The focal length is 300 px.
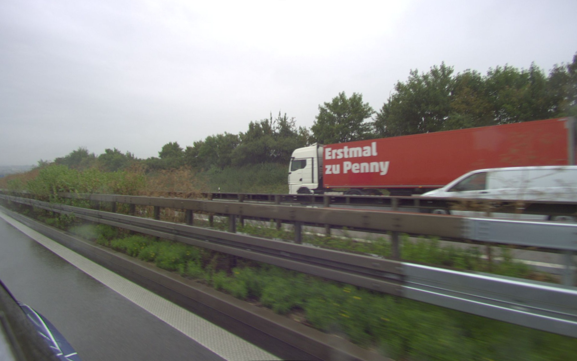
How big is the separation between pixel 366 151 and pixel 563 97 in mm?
18593

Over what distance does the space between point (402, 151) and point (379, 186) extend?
7.10ft

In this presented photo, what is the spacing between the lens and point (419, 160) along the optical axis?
14.7 m

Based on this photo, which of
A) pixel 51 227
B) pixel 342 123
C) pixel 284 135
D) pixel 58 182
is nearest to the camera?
pixel 51 227

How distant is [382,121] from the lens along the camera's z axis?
35181mm

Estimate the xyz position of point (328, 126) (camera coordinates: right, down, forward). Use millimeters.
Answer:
(5055, -5777, 33765)

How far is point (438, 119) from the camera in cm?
2872

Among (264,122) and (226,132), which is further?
(226,132)

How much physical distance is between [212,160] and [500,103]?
4022 cm

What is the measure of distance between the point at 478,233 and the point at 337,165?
15577mm

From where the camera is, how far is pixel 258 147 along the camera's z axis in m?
41.9

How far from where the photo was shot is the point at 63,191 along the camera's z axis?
11.8m

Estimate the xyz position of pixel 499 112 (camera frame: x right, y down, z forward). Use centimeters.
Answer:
(1955, -590, 2723)

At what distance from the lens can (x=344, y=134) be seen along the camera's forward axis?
32.9 meters

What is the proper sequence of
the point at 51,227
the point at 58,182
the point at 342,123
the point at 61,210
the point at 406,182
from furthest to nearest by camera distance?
the point at 342,123 > the point at 406,182 > the point at 58,182 > the point at 61,210 > the point at 51,227

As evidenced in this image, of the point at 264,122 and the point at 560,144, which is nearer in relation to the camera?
the point at 560,144

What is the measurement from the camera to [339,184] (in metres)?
17.7

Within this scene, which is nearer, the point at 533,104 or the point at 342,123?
the point at 533,104

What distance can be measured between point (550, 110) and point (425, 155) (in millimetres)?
18184

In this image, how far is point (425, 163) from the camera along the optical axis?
1445 cm

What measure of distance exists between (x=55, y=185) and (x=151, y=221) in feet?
15.5

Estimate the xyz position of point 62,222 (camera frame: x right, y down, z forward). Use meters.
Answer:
(-7.23, 1.35, 9.77)

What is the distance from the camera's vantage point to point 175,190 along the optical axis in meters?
8.45
